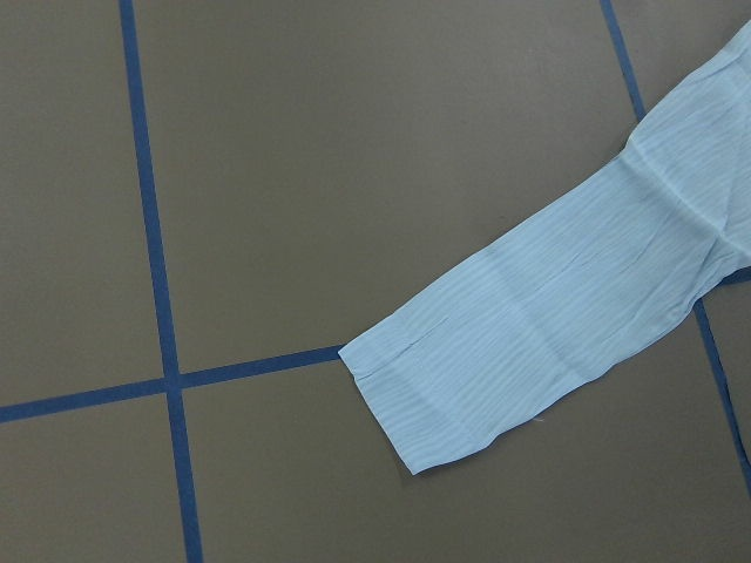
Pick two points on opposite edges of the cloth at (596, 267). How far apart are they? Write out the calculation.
Real span ~ 13.1 cm
Edge pixels: (548, 207), (655, 339)
Span in the image = sqrt((655 - 548)**2 + (339 - 207)**2) = 170 px
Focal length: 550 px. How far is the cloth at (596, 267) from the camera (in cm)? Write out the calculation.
Distance from the camera = focal length * real span / span in the image = 550 * 13.1 / 170 = 42.4 cm
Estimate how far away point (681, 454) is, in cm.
40.5
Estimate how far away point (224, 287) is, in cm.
38.7
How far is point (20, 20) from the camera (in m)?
0.41
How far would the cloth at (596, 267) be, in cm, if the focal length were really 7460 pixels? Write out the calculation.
Distance from the camera = focal length * real span / span in the image = 7460 * 13.1 / 170 = 574.9 cm
